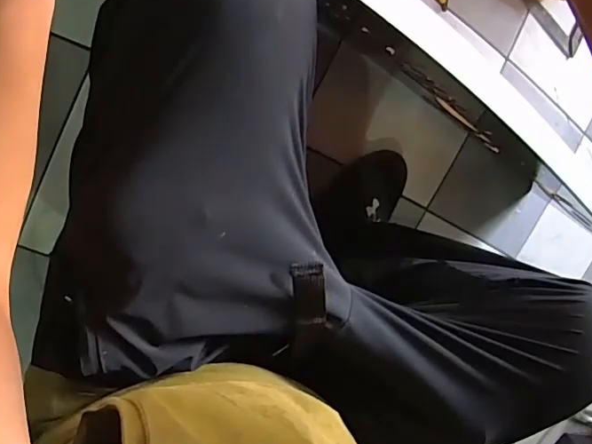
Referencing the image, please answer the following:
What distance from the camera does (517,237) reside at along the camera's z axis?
108.7 centimetres

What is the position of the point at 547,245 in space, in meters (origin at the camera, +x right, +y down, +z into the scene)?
(0.568, 0.051, 1.127)

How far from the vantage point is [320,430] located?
1.168 feet

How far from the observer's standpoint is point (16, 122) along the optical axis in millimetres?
304

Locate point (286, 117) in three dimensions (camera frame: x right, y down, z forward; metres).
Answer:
(-0.006, -0.072, 0.374)

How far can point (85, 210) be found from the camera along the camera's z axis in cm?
35.9

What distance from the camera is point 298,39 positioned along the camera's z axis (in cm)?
36.3

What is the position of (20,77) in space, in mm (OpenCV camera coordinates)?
(-168, -91, 299)

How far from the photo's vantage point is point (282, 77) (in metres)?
0.361

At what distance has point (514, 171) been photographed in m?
0.988

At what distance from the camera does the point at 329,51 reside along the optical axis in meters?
0.750

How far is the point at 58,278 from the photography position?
37.9 centimetres
